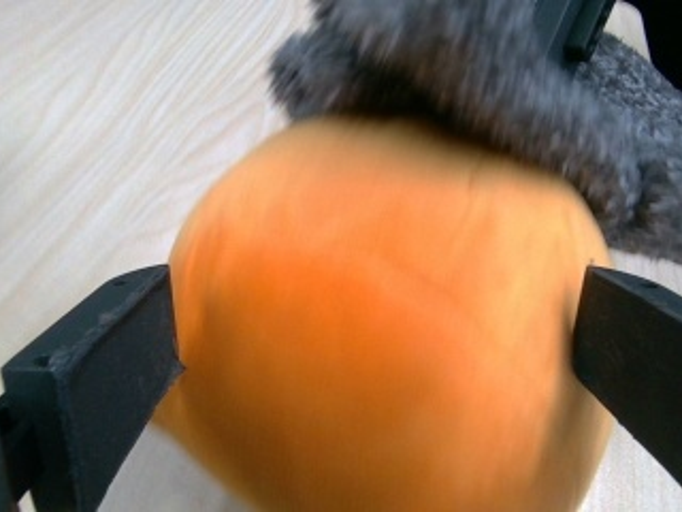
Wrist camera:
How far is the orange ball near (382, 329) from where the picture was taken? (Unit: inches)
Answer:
4
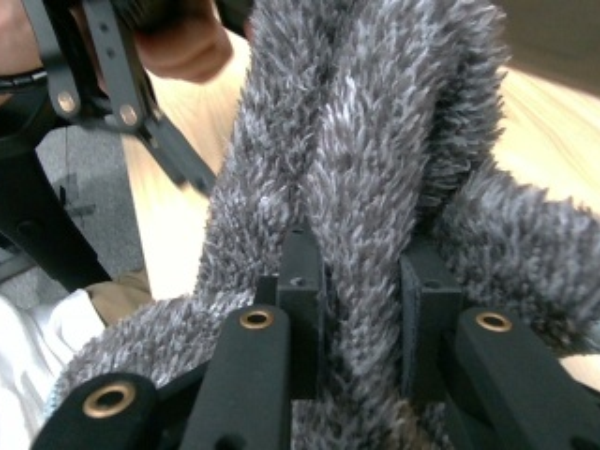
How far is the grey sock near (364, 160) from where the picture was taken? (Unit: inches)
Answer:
3
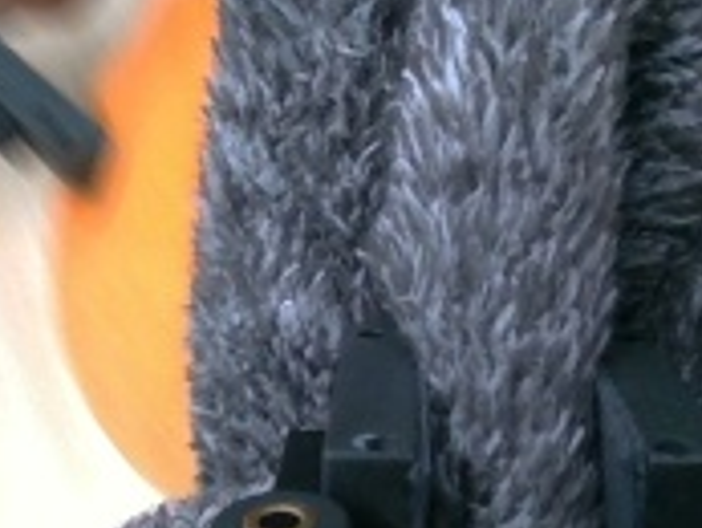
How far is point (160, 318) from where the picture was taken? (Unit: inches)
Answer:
6
